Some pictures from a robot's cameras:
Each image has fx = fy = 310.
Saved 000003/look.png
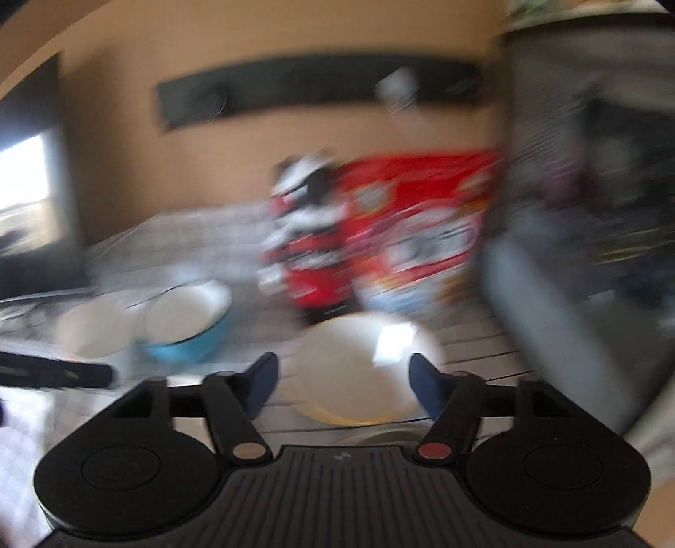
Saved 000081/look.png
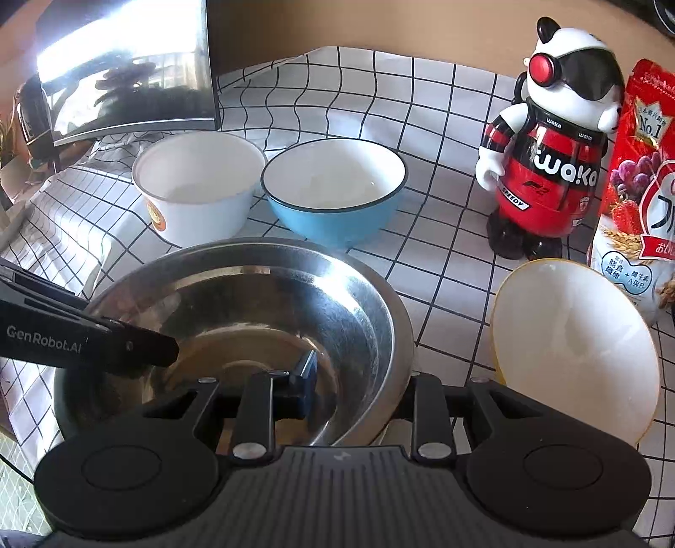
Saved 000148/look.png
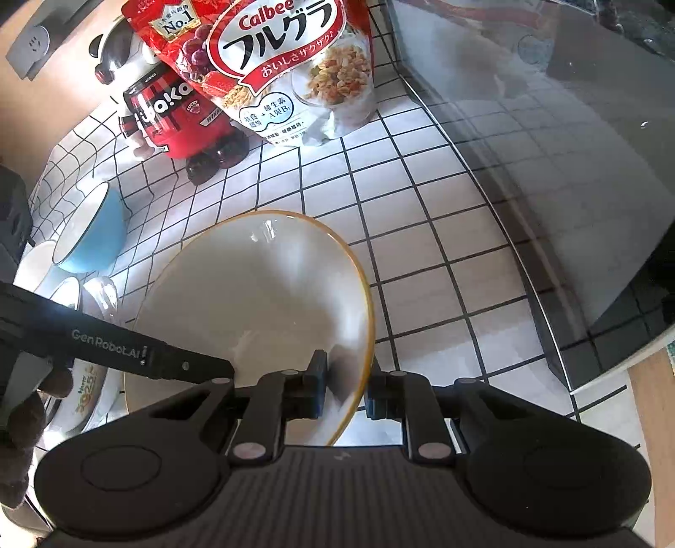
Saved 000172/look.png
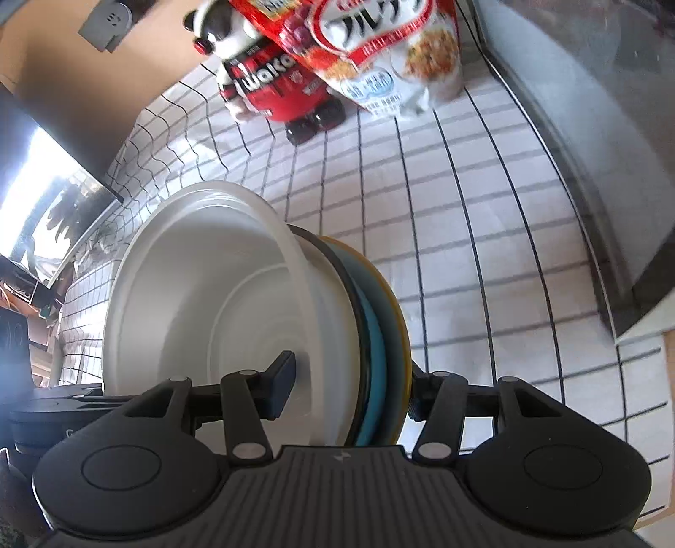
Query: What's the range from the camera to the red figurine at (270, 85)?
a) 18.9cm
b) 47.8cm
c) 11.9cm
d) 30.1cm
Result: d)
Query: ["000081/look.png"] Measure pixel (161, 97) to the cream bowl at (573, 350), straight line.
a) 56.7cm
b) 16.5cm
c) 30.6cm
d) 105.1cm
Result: a)
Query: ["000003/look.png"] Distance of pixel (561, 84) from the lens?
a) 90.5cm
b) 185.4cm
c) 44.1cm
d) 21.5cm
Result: d)
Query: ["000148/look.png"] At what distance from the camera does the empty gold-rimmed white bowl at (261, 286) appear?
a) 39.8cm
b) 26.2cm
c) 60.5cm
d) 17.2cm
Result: d)
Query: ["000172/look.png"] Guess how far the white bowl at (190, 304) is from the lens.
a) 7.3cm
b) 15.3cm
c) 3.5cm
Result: b)
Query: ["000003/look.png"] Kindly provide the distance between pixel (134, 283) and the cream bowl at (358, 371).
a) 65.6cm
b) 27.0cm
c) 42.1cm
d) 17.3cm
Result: c)
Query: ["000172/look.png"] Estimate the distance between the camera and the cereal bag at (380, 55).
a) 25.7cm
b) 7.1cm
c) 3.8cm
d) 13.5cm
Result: a)
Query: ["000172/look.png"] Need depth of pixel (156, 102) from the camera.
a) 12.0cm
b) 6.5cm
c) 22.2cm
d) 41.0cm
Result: d)
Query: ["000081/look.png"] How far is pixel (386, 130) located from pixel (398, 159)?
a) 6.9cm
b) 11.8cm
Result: a)
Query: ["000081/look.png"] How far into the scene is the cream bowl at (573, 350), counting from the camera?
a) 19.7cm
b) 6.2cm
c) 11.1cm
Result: a)
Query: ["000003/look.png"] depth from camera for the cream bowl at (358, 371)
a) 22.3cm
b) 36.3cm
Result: b)
